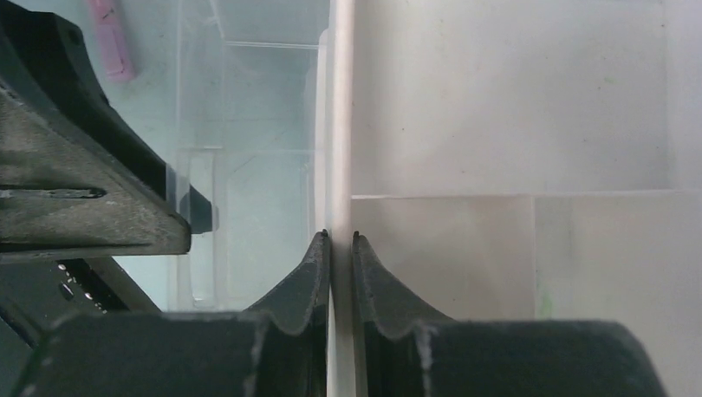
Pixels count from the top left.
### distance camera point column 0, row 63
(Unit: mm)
124

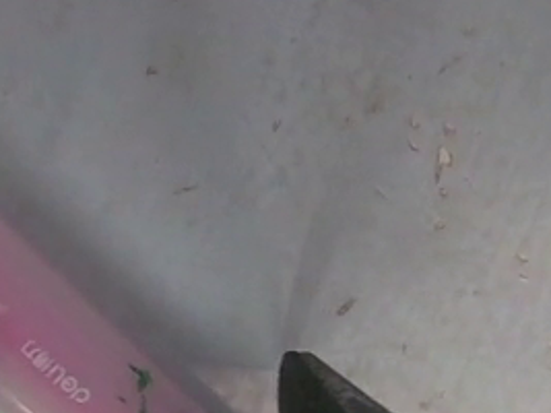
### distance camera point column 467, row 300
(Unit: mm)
163

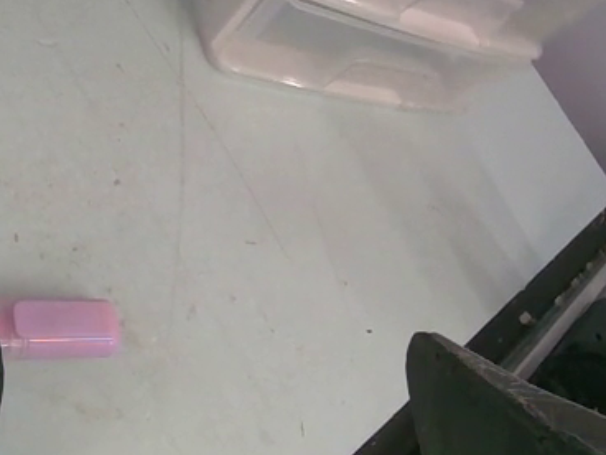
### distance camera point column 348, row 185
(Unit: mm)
436

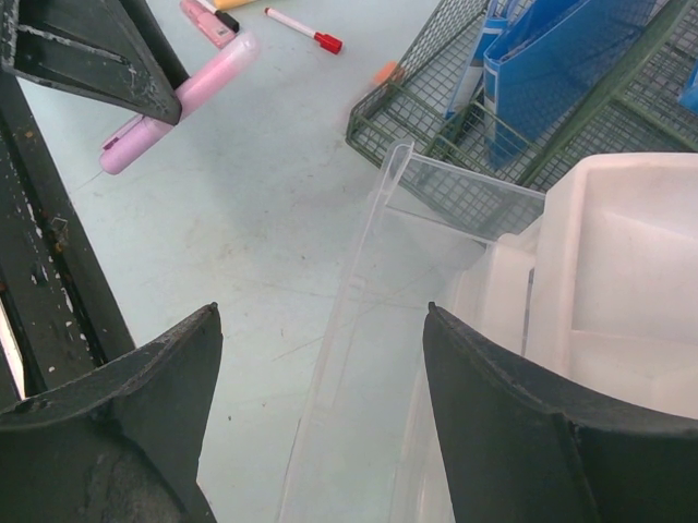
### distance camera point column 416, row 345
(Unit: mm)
433

